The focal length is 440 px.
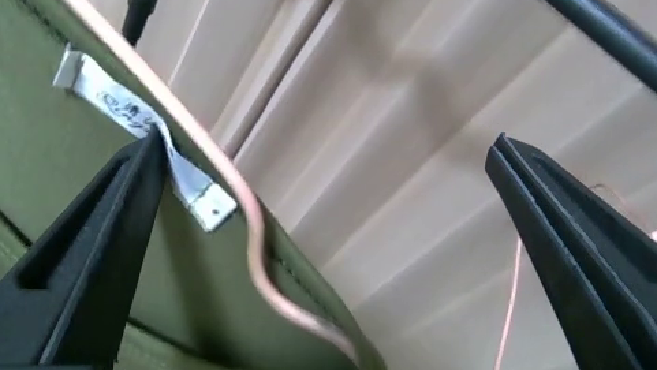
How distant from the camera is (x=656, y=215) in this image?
1.881 ft

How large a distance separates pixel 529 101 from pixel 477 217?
19.9cm

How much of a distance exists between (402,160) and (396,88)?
0.385 feet

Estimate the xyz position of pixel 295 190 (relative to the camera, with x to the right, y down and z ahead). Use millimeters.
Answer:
(-65, 11, 863)

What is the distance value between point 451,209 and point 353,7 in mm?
346

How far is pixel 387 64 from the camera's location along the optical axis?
0.66m

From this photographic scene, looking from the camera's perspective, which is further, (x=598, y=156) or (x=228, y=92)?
(x=228, y=92)

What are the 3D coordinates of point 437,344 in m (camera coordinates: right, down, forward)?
(0.201, 0.296, 0.839)

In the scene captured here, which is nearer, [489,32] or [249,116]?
[489,32]

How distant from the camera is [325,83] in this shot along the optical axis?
71.5 cm

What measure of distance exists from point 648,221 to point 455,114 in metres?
0.27

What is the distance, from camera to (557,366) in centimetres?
73.1

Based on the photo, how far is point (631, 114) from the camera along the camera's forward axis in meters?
0.54

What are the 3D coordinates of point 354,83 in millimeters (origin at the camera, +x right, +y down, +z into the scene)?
(40, -160, 697)

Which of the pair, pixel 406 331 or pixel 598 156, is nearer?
pixel 598 156

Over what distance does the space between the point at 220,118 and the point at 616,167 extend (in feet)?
2.17

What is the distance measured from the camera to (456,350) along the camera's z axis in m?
0.82

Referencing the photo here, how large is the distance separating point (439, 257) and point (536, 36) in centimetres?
38.0

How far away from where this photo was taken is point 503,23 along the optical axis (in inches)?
21.63

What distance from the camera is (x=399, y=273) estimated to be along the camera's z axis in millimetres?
818

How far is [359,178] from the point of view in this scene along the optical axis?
774 millimetres
